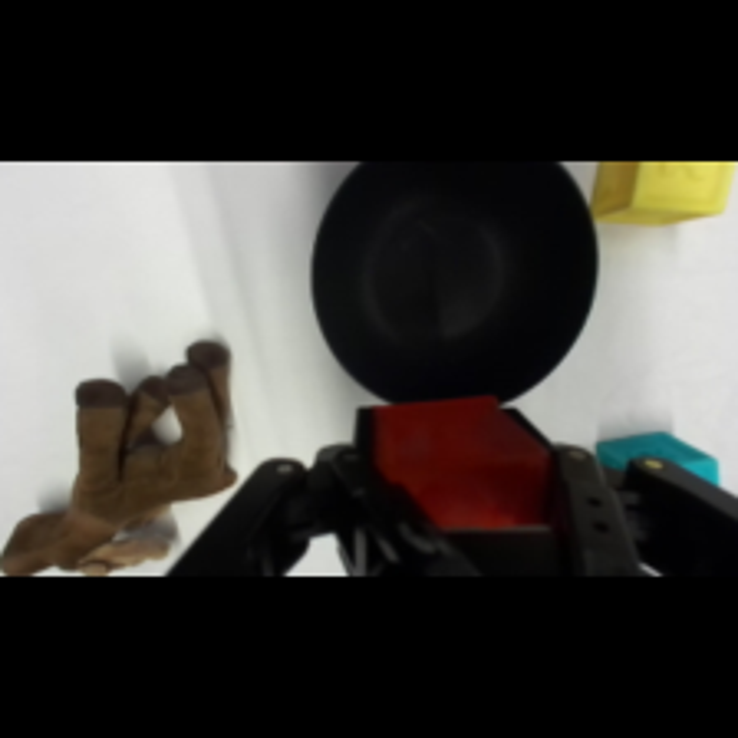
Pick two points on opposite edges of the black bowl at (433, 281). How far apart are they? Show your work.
Physical size ~ 17.6 cm
Edge pixels: (314, 281), (594, 281)
Apparent size = 594 - 314 = 280 px
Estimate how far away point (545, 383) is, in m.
0.321
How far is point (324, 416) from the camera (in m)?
0.336
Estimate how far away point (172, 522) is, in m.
0.364
